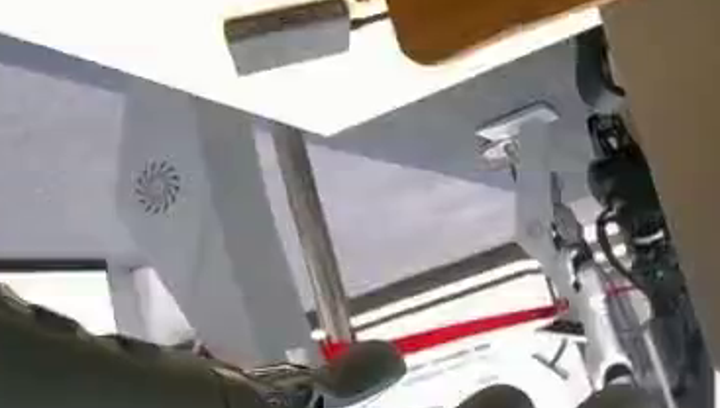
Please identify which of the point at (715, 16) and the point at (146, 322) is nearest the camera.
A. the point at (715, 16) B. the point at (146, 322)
A

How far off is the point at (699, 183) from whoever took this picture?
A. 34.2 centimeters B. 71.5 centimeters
A

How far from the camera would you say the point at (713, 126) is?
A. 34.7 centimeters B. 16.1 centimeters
A

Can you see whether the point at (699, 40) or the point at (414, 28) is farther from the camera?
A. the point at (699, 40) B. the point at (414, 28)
A

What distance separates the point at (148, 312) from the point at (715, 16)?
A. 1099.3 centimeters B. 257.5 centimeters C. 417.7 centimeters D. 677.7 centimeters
B

